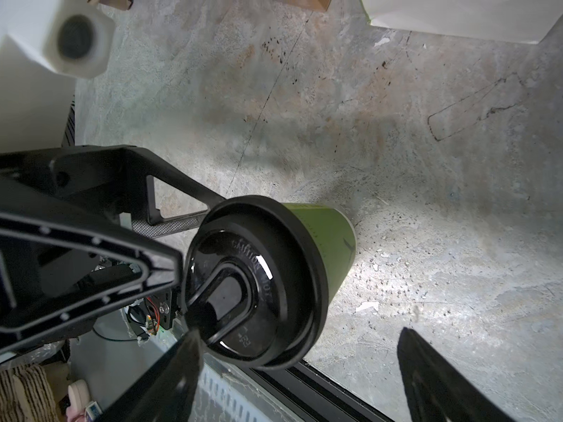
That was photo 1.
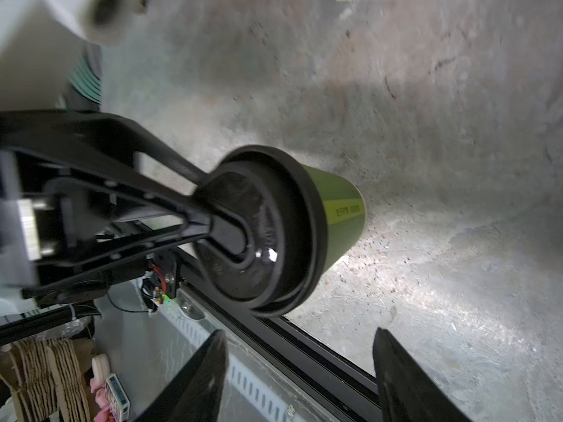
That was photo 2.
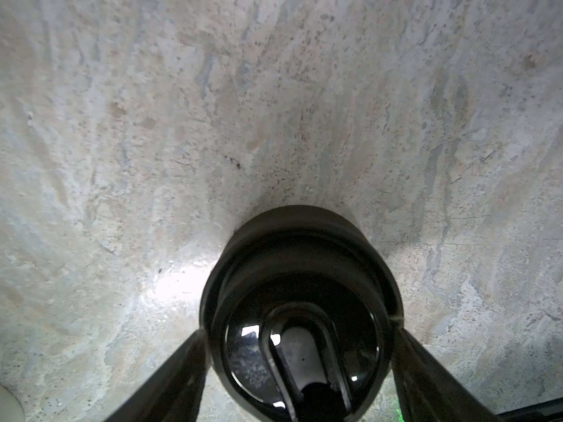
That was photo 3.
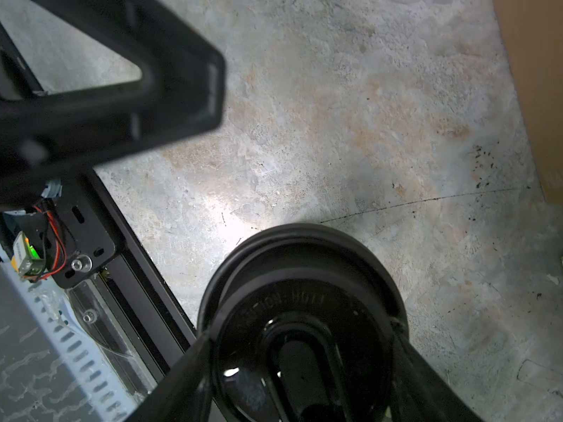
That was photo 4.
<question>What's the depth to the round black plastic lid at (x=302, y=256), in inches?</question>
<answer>Around 3.4 inches.</answer>
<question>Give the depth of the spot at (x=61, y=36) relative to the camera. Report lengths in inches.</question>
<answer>Around 8.7 inches.</answer>
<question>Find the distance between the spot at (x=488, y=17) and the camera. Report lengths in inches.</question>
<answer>Around 6.7 inches.</answer>
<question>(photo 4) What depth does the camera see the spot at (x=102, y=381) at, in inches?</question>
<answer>Around 9.6 inches.</answer>
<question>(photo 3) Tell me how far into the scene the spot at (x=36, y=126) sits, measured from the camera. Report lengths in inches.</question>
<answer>Around 4.4 inches.</answer>
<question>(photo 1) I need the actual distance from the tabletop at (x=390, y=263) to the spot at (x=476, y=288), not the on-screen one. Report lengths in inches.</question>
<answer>Around 2.3 inches.</answer>
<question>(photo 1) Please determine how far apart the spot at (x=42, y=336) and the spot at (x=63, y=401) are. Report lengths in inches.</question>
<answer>Around 29.3 inches.</answer>
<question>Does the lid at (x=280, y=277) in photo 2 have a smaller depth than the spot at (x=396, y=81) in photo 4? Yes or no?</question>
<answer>Yes.</answer>
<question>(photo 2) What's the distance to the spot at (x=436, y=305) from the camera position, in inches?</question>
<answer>Around 6.8 inches.</answer>
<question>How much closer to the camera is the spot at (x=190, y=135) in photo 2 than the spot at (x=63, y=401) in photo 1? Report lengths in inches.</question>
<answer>9.8 inches.</answer>
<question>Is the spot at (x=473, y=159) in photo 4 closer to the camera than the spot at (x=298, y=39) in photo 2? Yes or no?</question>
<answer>Yes.</answer>
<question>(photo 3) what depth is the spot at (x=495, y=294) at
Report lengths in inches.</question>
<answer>Around 5.3 inches.</answer>
